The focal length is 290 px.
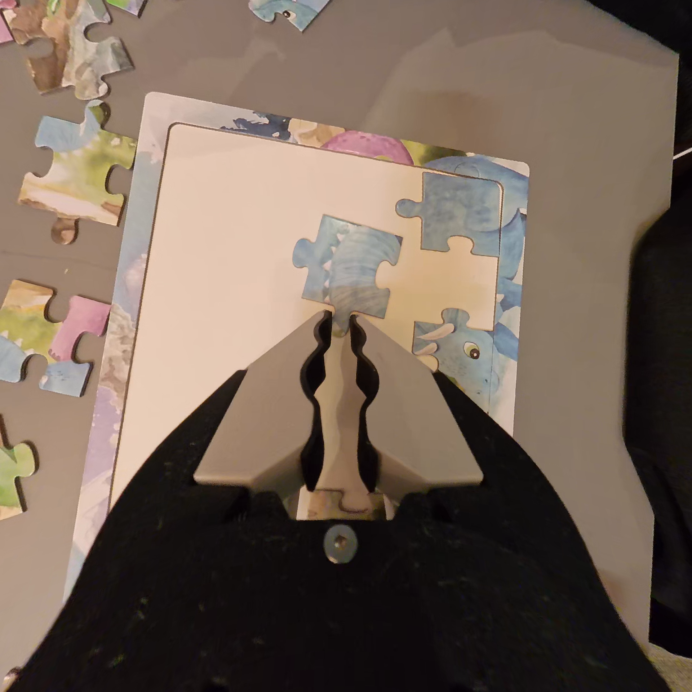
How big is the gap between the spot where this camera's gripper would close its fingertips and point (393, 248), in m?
0.049

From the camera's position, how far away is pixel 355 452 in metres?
0.153

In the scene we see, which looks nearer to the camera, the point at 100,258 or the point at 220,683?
the point at 220,683

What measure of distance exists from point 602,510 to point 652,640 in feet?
0.357

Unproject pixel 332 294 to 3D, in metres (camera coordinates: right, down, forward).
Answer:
(-0.007, -0.028, 0.156)

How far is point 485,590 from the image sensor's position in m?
0.045

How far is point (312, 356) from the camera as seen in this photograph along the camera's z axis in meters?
0.102

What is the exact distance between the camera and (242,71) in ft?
0.519

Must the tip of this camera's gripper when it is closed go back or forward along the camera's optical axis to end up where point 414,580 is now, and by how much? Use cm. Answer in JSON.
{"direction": "back", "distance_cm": 10.7}

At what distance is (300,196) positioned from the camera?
0.158 m

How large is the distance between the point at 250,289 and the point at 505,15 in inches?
9.04

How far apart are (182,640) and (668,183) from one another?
307mm

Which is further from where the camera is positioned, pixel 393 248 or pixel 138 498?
pixel 393 248

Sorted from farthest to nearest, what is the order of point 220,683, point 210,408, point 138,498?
1. point 210,408
2. point 138,498
3. point 220,683

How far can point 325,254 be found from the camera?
0.157 metres

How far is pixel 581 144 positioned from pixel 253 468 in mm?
253

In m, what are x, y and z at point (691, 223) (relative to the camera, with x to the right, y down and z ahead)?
(0.201, -0.071, 0.169)

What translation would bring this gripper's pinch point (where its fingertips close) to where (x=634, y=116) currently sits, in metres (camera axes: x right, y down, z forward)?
(0.184, -0.132, 0.033)

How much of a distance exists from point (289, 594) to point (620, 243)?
0.245 m

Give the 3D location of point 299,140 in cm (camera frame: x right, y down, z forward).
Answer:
(-2.5, -11.3, 16.0)

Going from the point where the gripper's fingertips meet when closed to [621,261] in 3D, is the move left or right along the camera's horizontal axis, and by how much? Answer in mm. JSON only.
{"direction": "right", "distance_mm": 169}

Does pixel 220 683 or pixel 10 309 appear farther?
pixel 10 309

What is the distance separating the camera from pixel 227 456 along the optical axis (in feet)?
0.226

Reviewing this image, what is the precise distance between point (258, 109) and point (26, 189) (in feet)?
0.400

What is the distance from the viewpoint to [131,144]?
0.490 feet

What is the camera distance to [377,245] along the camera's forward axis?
6.34 inches

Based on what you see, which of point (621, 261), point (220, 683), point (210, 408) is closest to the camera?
point (220, 683)
